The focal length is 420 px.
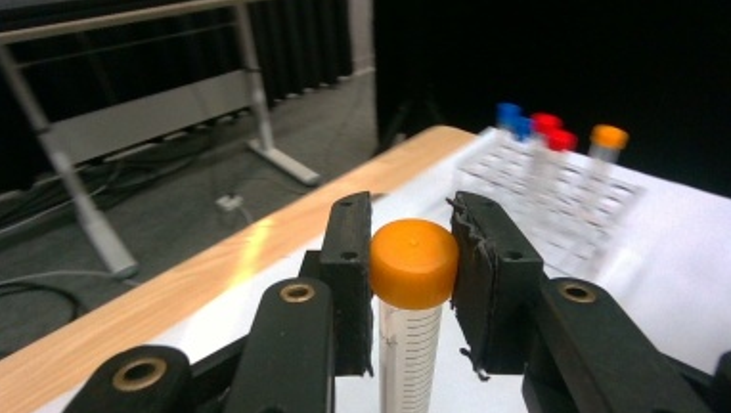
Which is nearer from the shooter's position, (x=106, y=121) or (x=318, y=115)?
(x=106, y=121)

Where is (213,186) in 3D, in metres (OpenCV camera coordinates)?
(-0.635, -0.084, 1.751)

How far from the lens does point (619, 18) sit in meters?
0.858

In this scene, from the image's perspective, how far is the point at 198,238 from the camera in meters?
1.478

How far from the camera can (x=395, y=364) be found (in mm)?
105

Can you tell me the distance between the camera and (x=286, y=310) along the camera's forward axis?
0.064 metres

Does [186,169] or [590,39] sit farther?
[186,169]

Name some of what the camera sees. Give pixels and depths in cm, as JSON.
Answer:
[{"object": "tube", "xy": [408, 339], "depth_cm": 9.7}, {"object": "orange cap", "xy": [412, 262], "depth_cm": 9.0}]

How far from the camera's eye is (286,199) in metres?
1.646

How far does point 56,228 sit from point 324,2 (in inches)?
68.28

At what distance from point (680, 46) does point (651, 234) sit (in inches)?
23.26

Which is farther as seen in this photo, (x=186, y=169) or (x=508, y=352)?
(x=186, y=169)

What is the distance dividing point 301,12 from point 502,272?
2.494m

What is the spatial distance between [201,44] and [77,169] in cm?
79.6

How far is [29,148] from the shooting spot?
68.96 inches

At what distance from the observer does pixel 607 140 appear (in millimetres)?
357

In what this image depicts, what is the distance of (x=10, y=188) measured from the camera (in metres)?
1.749

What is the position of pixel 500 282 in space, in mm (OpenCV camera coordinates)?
(24, 13, 72)
